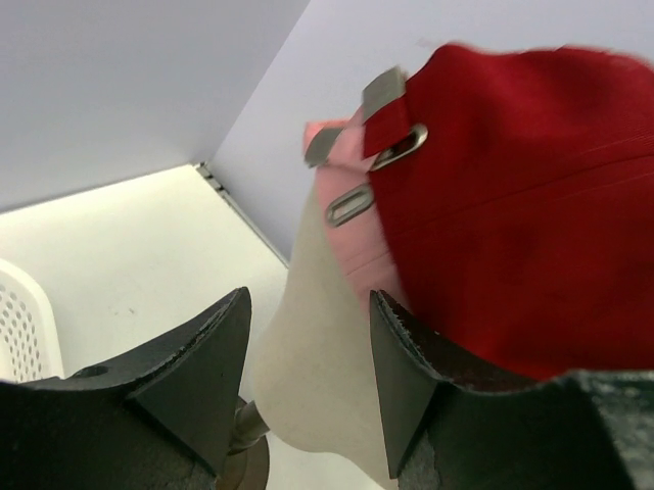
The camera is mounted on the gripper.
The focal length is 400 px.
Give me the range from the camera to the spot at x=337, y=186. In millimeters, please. Around 161mm
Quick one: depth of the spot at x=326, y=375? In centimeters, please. Around 20.5cm
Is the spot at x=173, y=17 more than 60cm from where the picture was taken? No
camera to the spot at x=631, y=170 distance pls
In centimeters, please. Around 10.4cm
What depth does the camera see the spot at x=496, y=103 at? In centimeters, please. Around 12.4cm
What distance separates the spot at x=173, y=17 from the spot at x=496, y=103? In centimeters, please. Around 40.5cm
